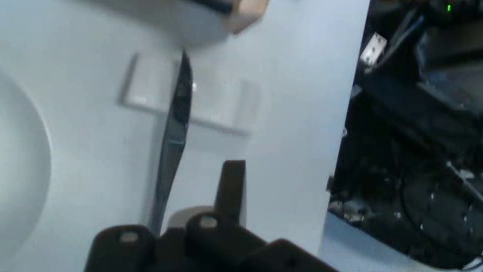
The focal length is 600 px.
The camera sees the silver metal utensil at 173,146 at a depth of 17.7 inches.
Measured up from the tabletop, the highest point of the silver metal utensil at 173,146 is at 1.0 inches.
